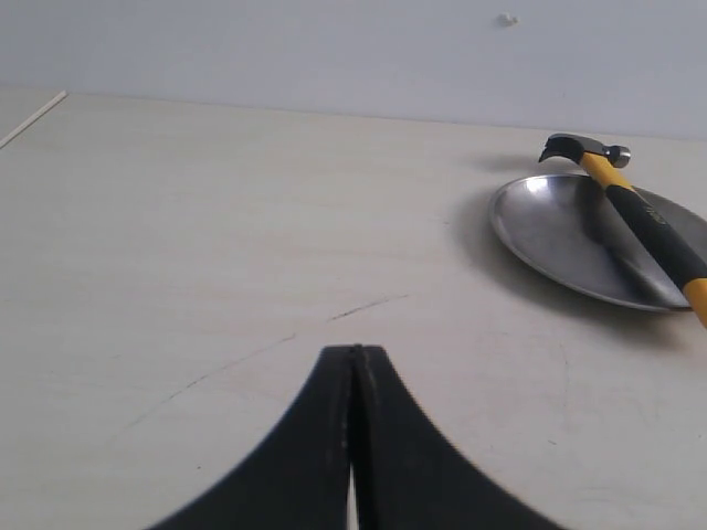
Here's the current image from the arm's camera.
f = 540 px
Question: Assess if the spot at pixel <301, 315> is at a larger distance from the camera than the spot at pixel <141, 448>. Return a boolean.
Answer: true

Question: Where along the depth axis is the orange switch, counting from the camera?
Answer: I can't spot any orange switch.

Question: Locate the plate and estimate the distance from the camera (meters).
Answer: <558, 234>, 0.476 m

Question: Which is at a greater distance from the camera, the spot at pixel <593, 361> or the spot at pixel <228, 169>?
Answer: The more distant is the spot at pixel <228, 169>.

